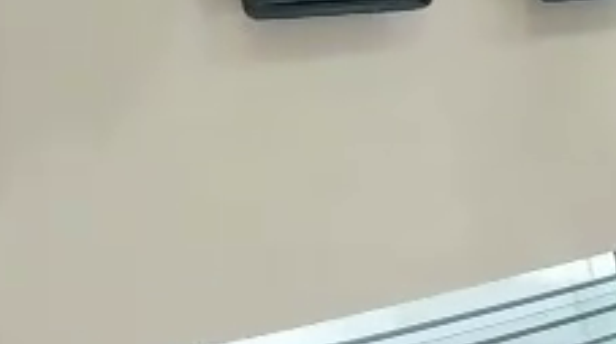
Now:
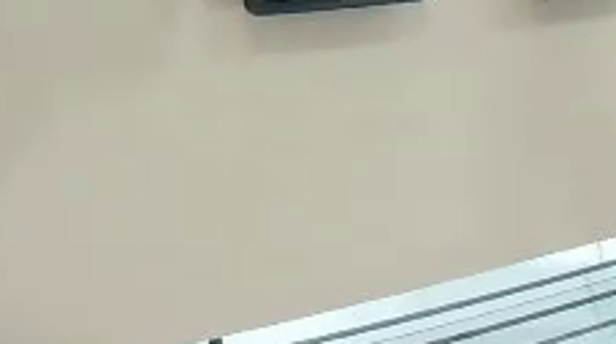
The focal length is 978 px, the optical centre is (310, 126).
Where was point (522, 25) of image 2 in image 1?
[519, 37]
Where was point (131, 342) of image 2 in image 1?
out of view
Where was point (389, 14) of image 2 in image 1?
[388, 23]
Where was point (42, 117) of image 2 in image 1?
[35, 118]
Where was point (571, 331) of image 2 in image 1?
out of view
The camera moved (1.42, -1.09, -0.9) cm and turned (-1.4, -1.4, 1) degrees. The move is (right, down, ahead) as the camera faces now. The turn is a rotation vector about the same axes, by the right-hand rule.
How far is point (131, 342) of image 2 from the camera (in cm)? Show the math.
Match in image 1: out of view, so can't triangulate
Depth by eye ≈ 63.0 cm
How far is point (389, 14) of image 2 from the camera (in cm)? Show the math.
Match in image 1: (388, 23)
Lens distortion: small
With the camera's turn undone = (388, 23) rotated by (1.4, 1.4, -1) degrees = (410, -3)
Parallax in x = 410 − 389 = 21 px
Pixels from centre = 410 − 310 = 100 px
Depth = (focal length × move right − pixels from centre × move ahead) / parallax = (978 × 1.42 − 100 × (-0.9)) / 21 = (1388.76 − (-90)) / 21 = 1478.76 / 21 = 70.4 cm
